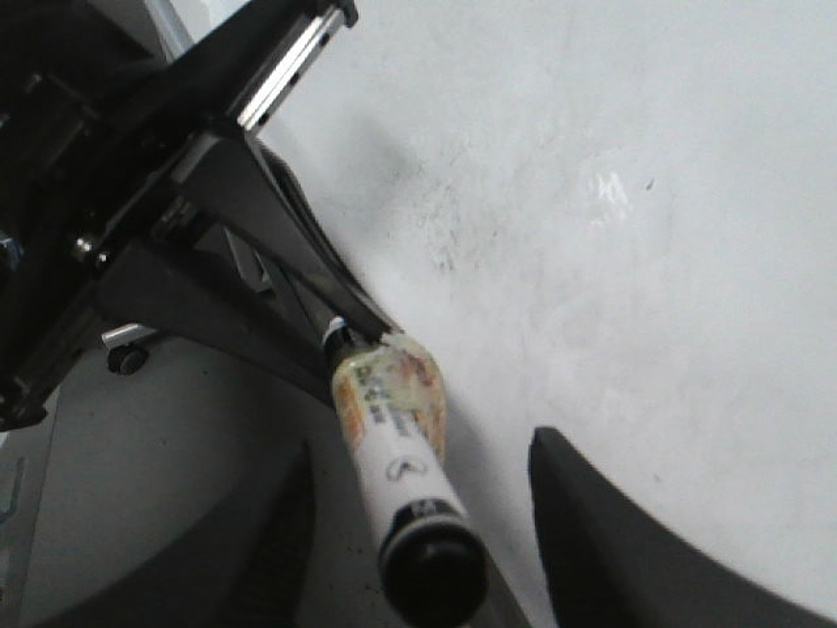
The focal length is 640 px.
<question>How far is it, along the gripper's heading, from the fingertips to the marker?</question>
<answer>2.4 cm.</answer>
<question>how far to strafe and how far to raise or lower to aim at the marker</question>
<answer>Left: 0.8 cm, then up: 0.4 cm.</answer>
